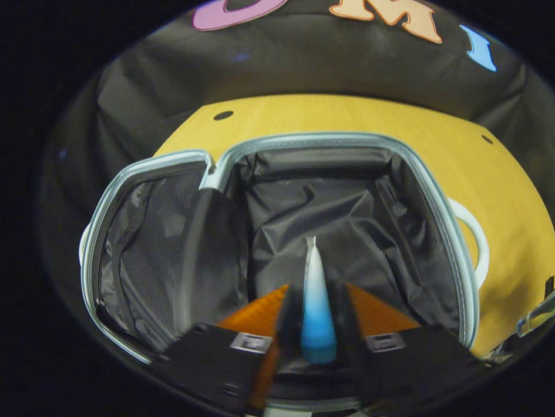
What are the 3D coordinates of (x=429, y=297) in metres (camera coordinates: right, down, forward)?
(0.143, 0.102, 0.119)

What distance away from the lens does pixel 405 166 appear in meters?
0.176

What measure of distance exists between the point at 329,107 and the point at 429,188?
0.378 m

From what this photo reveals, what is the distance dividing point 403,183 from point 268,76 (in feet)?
1.642

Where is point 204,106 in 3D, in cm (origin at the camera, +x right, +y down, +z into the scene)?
(-27.2, -38.6, 52.2)

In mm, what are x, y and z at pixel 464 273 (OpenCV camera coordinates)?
(151, 63, 87)

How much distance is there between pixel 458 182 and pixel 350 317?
0.365 meters

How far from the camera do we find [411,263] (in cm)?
15.2

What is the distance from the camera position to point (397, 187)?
19.8cm

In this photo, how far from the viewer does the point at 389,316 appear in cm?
7.2

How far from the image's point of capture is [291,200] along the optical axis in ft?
0.755

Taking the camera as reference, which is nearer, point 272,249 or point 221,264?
point 221,264

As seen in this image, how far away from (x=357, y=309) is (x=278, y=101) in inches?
21.80

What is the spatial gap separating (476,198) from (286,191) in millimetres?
358

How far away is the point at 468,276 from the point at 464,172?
32.3 centimetres

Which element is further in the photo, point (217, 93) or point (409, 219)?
point (217, 93)

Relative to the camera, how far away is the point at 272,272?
0.184 meters

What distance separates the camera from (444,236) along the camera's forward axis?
119 mm

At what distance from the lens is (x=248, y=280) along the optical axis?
0.181 metres

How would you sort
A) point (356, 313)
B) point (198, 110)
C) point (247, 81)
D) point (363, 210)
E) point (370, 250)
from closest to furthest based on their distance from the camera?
point (356, 313) < point (370, 250) < point (363, 210) < point (247, 81) < point (198, 110)

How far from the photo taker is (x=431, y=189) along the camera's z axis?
141mm

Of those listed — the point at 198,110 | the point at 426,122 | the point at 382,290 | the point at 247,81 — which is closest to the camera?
the point at 382,290

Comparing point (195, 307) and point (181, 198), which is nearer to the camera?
point (195, 307)
